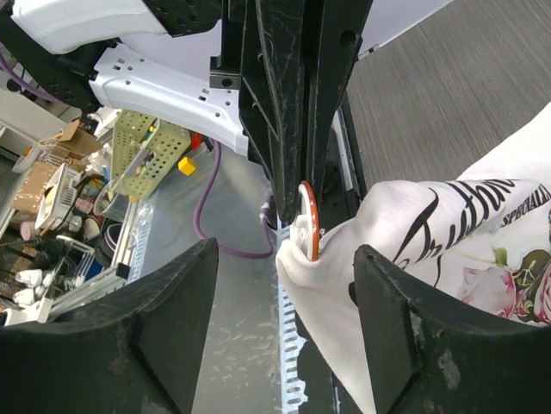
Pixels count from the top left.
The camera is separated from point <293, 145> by 16.4 cm.
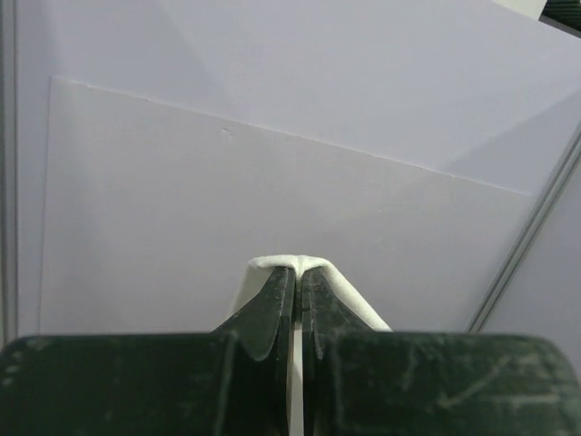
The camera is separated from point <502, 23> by 78.1 cm.
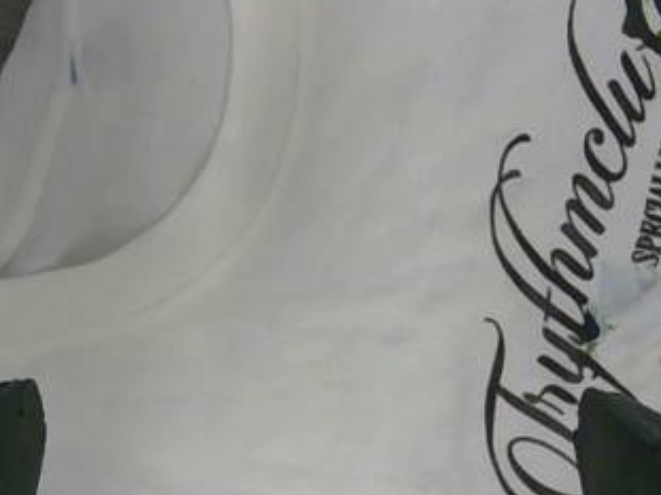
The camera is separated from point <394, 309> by 30.6 cm.
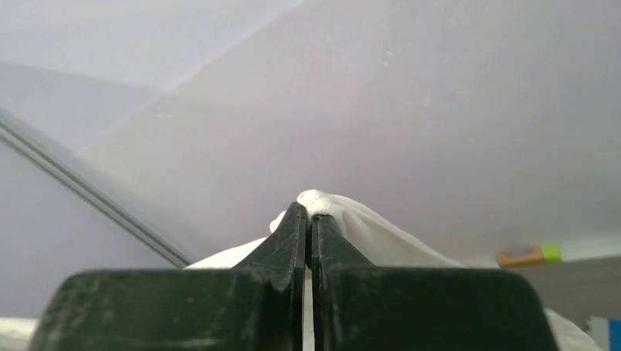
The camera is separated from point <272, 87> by 51.1 cm.
